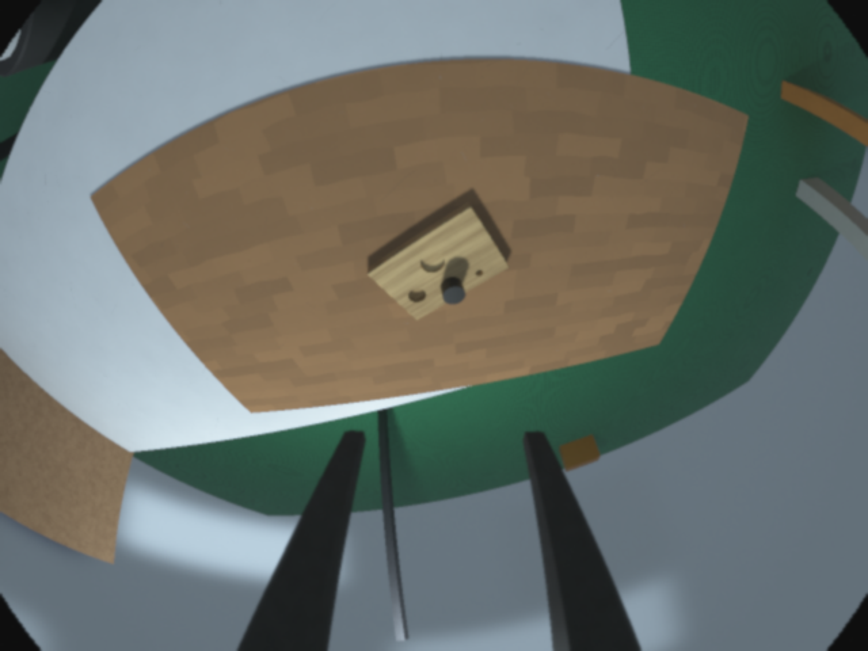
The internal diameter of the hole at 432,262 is 0.021 m.
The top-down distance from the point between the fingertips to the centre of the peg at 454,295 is 0.079 m.
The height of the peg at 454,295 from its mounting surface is 0.014 m.
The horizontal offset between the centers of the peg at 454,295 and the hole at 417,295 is 0.033 m.
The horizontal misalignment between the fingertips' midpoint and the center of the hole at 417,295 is 0.079 m.
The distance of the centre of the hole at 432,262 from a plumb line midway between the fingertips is 0.047 m.
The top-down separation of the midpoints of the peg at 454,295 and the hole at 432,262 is 0.032 m.
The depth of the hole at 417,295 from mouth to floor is 0.006 m.
